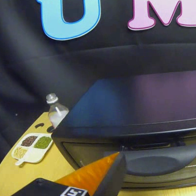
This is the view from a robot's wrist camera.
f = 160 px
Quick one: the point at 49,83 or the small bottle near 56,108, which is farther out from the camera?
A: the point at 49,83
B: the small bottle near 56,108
A
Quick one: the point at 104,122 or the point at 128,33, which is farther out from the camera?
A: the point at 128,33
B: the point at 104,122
A
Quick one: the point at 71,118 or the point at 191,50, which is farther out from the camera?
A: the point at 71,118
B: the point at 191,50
B
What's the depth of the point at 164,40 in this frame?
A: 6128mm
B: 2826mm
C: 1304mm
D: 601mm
D
